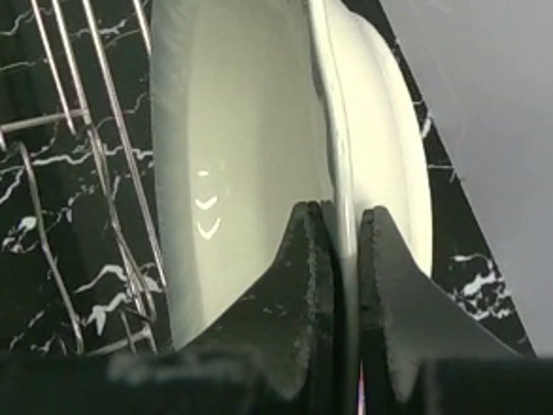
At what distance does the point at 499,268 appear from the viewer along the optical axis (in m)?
0.555

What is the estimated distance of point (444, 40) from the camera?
0.487 metres

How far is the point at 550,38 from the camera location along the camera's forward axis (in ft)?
1.407

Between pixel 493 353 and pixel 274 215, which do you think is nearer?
pixel 493 353

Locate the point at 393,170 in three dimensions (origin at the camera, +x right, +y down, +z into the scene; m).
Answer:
(0.024, -0.007, 0.148)

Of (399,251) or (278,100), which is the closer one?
(399,251)

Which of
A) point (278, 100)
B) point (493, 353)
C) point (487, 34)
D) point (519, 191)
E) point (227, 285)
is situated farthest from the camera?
point (519, 191)

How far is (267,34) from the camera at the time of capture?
199 mm

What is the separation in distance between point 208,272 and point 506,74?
307 millimetres

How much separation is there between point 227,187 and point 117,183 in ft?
0.578

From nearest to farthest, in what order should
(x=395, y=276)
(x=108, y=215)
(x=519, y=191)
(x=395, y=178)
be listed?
(x=395, y=276), (x=395, y=178), (x=108, y=215), (x=519, y=191)

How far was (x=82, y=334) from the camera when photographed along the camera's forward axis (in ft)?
1.225

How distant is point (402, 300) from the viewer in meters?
0.095

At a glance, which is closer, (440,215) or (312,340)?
(312,340)

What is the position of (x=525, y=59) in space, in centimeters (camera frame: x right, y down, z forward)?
(15.8, -9.3, 44.9)

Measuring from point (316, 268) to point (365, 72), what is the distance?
0.055m

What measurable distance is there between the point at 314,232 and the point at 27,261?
0.873ft

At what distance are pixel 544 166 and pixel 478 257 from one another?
0.096 meters

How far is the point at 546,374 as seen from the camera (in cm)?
3.4

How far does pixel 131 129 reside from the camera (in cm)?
39.6

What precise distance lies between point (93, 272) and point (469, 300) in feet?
0.908

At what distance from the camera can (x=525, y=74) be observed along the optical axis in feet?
1.491

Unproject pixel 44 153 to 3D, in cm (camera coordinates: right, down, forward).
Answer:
(-11.1, -2.7, 37.0)
